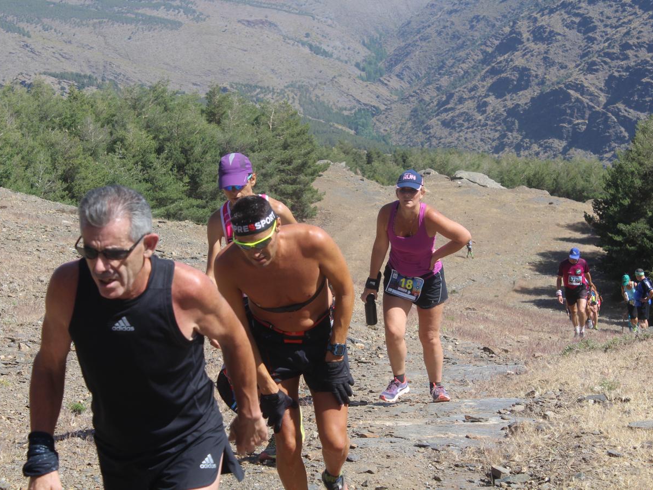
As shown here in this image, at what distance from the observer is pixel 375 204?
2008 inches

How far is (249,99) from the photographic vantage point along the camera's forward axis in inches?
3121

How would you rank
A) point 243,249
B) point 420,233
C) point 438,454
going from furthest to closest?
point 420,233
point 438,454
point 243,249

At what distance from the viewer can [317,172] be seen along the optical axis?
1952 inches

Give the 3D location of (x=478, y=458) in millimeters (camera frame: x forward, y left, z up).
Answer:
(5028, -1069, -1501)

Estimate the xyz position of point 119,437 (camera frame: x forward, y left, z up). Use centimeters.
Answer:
(274, 79, -73)

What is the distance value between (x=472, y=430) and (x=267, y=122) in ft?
168

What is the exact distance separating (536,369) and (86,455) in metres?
5.15

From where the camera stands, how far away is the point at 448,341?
11745 mm

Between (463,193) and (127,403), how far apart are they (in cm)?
5376

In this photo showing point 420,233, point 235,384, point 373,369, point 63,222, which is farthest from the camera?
point 63,222

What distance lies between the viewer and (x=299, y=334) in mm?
4166

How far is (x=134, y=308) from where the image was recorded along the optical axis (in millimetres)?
2558

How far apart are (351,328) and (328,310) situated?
7.79 metres

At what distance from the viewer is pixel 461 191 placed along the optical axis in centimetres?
5564

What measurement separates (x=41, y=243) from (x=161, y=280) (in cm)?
1539

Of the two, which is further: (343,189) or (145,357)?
(343,189)

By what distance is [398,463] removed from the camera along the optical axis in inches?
200

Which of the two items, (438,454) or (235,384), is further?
(438,454)

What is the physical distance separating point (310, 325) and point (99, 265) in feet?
6.16

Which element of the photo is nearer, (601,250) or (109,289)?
(109,289)

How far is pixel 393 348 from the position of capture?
6537mm

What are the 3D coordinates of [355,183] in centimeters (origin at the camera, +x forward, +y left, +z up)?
(5867, -239, 506)
